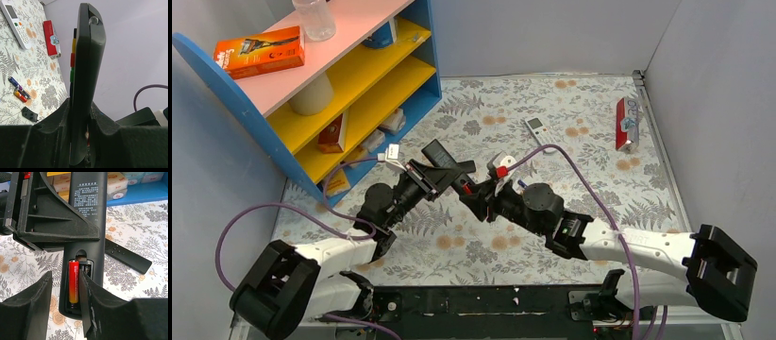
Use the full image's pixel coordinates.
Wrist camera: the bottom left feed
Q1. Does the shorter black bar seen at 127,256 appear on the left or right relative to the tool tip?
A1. right

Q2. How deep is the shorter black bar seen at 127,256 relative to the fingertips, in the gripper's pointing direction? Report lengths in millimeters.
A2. 141 millimeters

